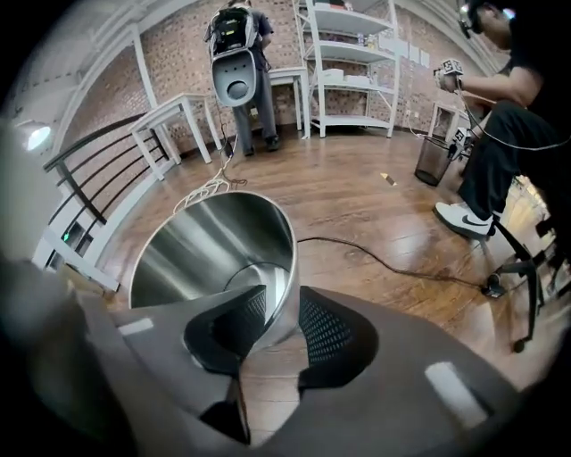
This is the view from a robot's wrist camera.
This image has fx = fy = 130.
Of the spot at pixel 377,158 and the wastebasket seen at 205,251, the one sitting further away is the spot at pixel 377,158.
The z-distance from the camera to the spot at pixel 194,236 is eighteen centimetres.
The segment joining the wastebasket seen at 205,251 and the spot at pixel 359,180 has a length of seventy-nine centimetres.
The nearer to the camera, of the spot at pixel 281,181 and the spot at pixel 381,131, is the spot at pixel 281,181.
